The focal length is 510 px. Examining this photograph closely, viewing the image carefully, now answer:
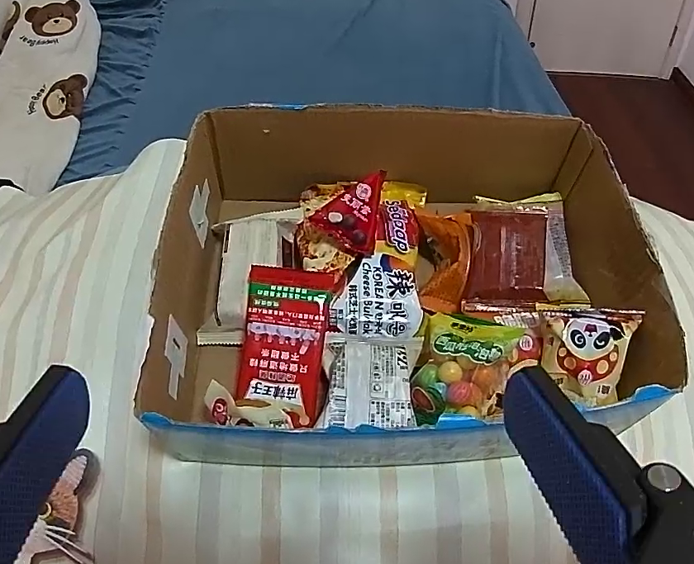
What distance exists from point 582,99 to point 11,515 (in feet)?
6.930

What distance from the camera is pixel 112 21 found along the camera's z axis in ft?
4.072

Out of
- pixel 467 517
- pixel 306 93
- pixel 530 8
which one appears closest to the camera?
pixel 467 517

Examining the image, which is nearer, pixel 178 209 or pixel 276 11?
pixel 178 209

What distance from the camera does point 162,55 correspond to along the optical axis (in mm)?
1150

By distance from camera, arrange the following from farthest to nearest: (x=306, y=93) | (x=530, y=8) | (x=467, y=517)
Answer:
(x=530, y=8), (x=306, y=93), (x=467, y=517)

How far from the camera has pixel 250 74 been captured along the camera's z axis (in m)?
1.094

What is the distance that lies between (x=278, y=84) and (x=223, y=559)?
99.9 centimetres

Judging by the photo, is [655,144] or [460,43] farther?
[655,144]

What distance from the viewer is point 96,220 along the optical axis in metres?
0.417

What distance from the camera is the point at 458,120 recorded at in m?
0.384

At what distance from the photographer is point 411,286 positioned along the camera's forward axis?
0.372 meters

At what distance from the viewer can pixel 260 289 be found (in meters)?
0.351

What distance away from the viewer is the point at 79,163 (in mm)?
965

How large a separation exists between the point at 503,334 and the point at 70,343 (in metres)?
0.324

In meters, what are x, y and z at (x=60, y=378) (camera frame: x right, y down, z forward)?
(-0.060, 0.022, 0.095)

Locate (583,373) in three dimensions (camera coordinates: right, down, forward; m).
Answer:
(0.161, 0.065, 0.316)

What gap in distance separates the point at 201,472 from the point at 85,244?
222 millimetres

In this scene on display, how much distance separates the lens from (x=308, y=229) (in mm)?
394

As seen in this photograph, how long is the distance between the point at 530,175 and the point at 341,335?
8.85 inches

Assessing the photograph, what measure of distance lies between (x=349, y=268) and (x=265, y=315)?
72 mm

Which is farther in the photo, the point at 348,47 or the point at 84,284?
the point at 348,47

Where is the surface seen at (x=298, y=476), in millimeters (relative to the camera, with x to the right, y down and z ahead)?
(-31, 136, 333)
